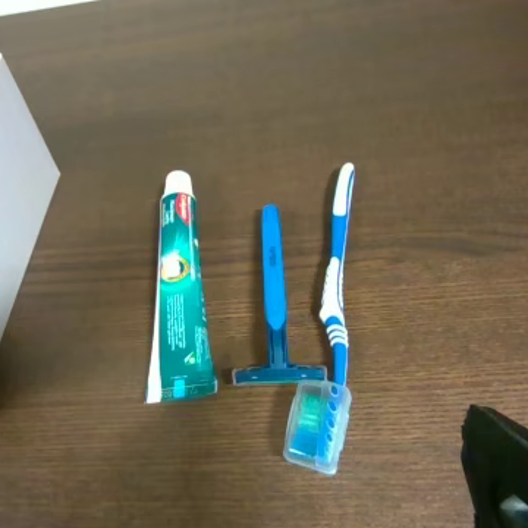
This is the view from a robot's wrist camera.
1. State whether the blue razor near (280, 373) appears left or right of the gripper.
right
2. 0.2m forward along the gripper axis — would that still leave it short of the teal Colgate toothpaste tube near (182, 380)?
No
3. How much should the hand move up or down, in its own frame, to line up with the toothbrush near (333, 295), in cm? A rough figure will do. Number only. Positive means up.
-4
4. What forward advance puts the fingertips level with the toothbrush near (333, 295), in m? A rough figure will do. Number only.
0.14
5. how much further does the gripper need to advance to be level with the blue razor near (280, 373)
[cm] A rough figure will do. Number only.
11
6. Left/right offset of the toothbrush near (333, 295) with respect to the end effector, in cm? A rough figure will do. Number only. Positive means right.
+6
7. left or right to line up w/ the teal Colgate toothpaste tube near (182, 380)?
left
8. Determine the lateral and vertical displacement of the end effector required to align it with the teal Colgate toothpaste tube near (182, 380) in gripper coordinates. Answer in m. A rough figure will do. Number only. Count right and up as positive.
-0.01, -0.07
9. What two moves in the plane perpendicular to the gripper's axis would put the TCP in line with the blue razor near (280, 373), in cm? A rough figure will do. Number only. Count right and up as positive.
+3, -7
